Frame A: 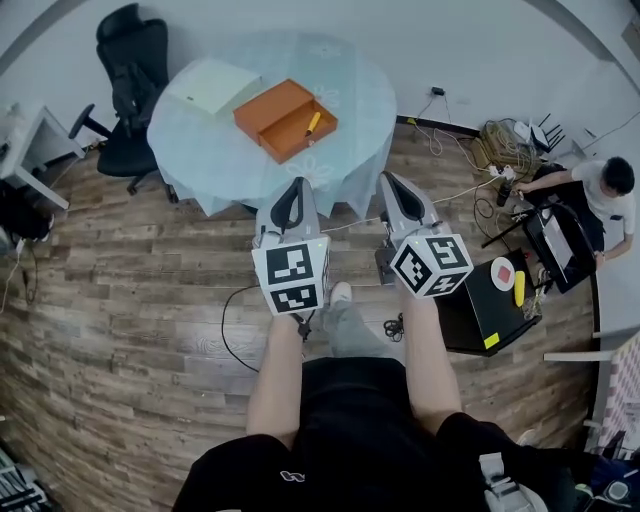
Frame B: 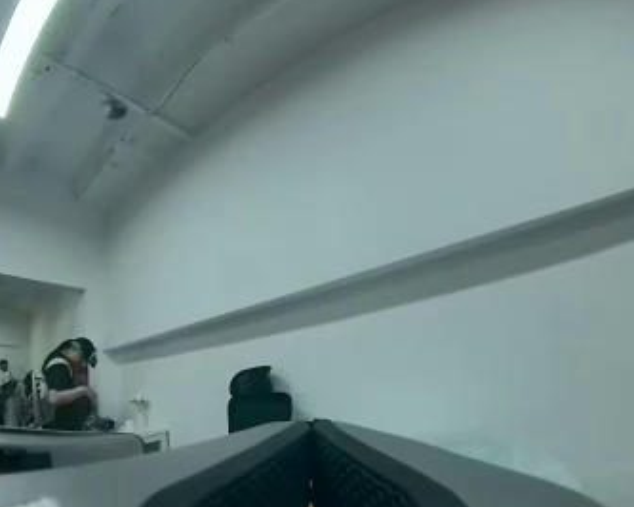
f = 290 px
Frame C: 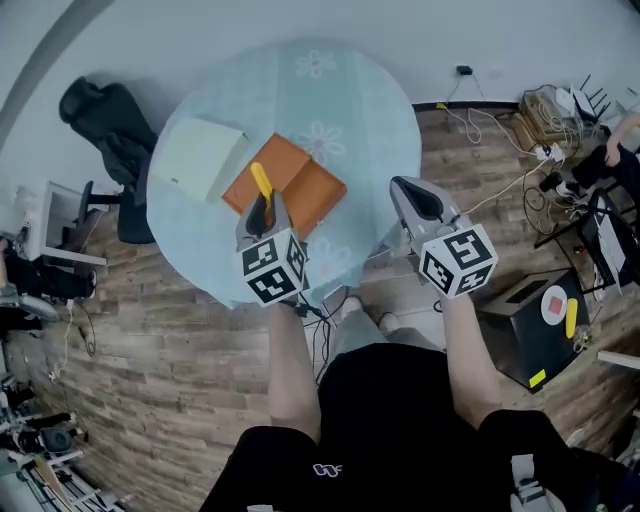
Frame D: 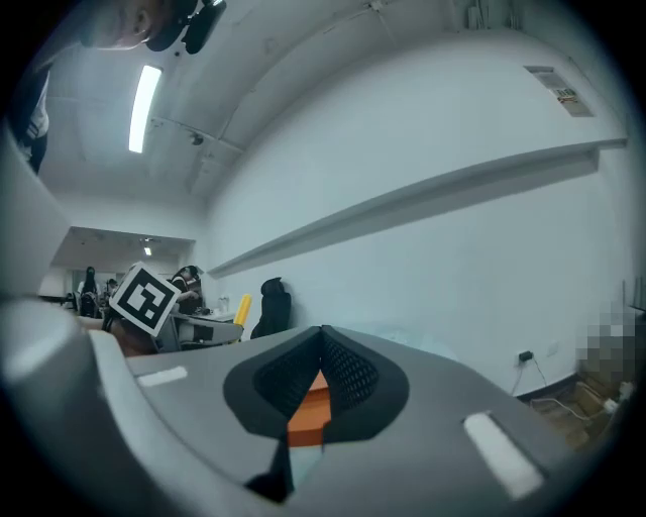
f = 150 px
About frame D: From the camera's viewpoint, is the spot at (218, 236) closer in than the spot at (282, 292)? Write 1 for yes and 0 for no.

0

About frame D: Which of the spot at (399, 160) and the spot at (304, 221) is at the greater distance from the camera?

spot at (304, 221)

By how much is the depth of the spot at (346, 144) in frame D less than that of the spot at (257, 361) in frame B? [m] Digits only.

0.64

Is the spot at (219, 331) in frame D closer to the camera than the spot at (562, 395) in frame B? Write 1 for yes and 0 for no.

1

